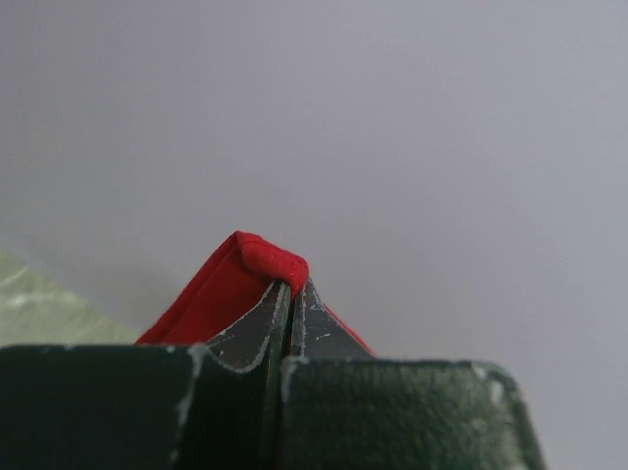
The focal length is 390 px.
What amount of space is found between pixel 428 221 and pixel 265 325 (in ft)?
0.97

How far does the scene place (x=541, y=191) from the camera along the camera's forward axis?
12.73 inches

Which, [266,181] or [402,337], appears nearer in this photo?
[266,181]

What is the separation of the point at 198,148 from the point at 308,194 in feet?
0.36

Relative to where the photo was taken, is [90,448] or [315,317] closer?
[90,448]

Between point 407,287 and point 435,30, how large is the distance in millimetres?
255

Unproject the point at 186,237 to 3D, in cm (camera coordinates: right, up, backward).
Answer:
(-14.3, -0.3, -43.5)

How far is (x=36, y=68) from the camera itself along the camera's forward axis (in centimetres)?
33.4

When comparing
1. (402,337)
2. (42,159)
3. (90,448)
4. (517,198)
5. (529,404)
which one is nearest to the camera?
(90,448)

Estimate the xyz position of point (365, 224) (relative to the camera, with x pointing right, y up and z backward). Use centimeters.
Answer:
(4.9, 1.1, -37.7)

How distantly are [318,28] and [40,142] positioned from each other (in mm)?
306

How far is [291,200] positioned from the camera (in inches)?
14.77

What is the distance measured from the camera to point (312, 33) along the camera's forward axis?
0.28 metres

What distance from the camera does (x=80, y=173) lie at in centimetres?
40.2

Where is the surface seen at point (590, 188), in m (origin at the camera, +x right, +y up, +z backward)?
(0.226, 0.038, -0.314)

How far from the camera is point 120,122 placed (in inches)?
13.90

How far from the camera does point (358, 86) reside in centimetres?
29.4

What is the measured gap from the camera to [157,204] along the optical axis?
0.41 meters

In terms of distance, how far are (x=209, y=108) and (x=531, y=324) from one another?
40.3 centimetres

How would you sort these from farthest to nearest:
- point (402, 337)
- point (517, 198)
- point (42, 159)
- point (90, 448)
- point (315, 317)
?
point (402, 337) > point (42, 159) > point (517, 198) > point (315, 317) > point (90, 448)

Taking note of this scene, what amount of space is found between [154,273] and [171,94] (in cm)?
24.6

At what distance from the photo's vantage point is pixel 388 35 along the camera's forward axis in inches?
10.54
